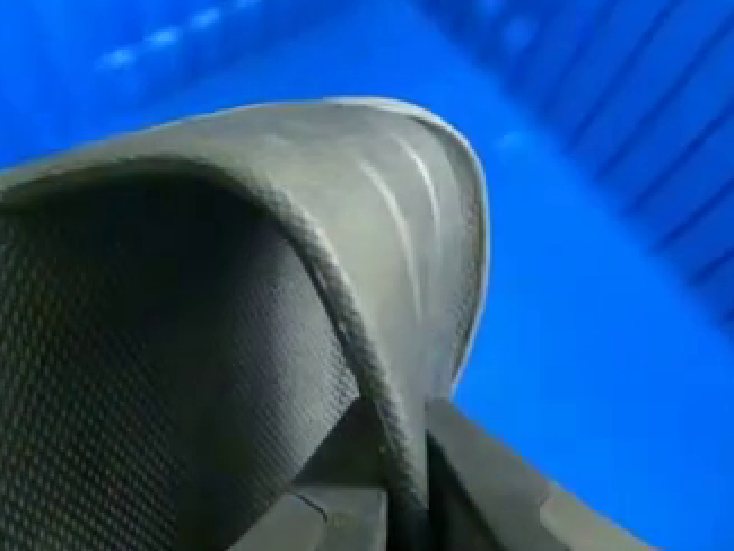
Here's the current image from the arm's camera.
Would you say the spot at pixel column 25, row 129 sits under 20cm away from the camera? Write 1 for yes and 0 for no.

0

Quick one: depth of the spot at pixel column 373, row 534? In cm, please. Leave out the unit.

6.6

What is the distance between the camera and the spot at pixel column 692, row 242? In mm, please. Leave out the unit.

493

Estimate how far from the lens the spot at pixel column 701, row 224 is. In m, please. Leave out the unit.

0.479

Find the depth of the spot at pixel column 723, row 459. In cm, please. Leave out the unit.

47.1

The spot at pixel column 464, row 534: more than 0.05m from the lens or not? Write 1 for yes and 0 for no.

1

